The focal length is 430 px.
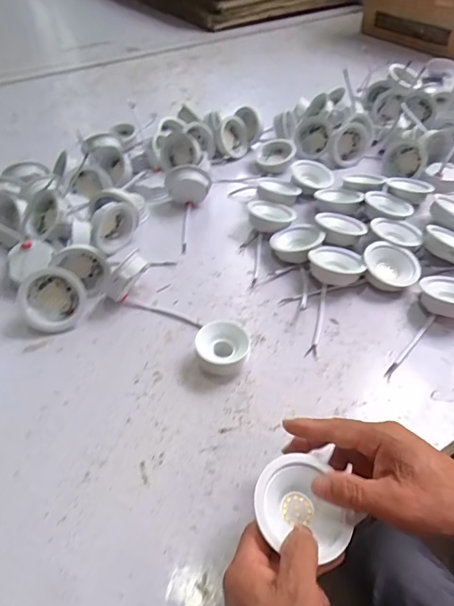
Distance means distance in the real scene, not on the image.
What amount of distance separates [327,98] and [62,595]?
897 mm

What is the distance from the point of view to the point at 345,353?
19.18 inches

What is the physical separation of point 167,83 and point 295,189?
0.628m

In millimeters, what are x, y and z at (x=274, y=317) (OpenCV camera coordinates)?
(58, 17, 530)

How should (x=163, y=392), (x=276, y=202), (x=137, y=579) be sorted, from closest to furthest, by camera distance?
1. (x=137, y=579)
2. (x=163, y=392)
3. (x=276, y=202)

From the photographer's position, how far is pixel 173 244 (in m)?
0.634

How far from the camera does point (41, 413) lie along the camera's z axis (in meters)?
0.438

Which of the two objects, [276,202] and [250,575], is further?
[276,202]

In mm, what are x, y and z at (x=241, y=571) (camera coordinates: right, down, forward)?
(9, 168, 272)

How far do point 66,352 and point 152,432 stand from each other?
15.0cm

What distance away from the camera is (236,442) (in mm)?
414

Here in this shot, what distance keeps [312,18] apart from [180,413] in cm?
159.7

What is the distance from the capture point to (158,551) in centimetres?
34.6

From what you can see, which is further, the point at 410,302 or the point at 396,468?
the point at 410,302

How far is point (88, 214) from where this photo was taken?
2.042 ft

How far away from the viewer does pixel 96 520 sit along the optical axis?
0.365 meters

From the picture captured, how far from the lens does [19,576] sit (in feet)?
1.105

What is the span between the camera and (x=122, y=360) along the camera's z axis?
0.485 m

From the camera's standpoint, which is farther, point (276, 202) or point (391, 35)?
point (391, 35)

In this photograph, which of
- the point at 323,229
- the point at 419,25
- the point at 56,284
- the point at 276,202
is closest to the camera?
the point at 56,284

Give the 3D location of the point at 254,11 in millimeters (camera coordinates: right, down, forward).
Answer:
(94, -1001, 1495)

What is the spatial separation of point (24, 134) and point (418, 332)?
0.863 metres

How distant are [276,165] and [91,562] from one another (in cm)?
65.2
